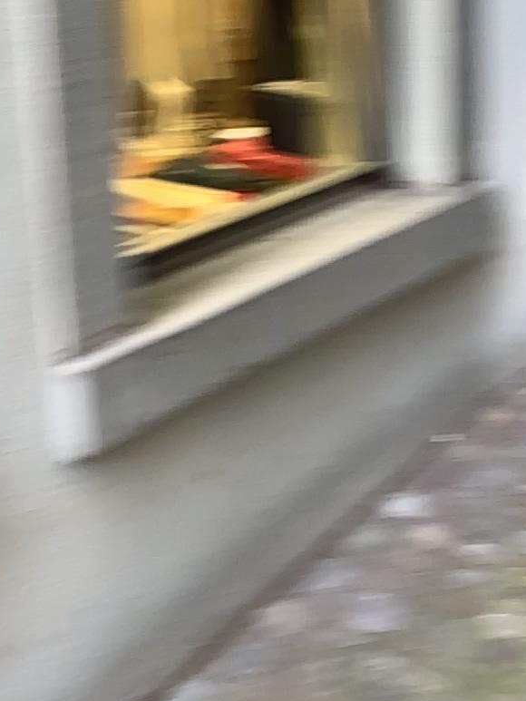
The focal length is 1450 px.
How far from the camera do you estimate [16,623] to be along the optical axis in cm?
215

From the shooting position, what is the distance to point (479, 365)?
10.5ft

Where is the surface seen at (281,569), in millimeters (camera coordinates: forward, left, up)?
(2620, -35, -380)

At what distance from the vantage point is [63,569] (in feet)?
7.30

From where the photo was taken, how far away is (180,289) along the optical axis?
2368mm

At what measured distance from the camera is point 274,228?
2660mm

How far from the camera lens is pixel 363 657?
7.82 ft

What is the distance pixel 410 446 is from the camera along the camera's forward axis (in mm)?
2972

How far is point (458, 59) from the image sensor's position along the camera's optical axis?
9.75 ft

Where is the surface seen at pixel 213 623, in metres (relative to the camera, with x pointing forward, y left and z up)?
(2.50, 0.08, -0.45)

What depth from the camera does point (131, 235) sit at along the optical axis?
251 centimetres

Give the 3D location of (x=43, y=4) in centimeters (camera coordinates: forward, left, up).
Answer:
(196, 30, 47)
